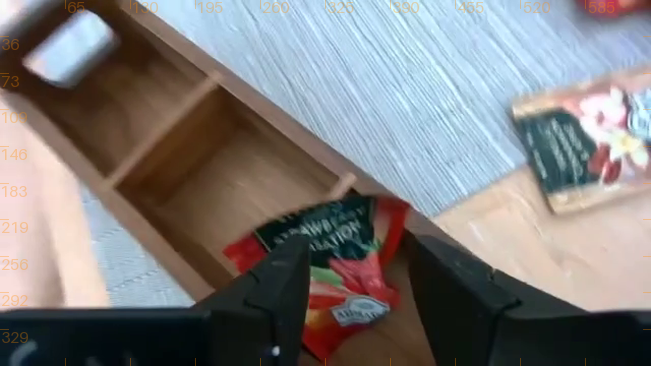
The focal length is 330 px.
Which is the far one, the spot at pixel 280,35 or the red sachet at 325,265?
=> the spot at pixel 280,35
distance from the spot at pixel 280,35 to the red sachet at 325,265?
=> ~159 mm
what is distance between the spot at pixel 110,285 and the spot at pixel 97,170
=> ~72 mm
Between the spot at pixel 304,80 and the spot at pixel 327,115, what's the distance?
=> ~28 mm
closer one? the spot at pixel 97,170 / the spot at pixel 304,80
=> the spot at pixel 97,170
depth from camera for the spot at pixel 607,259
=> ~156 mm
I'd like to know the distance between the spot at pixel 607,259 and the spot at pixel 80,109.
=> ~292 mm
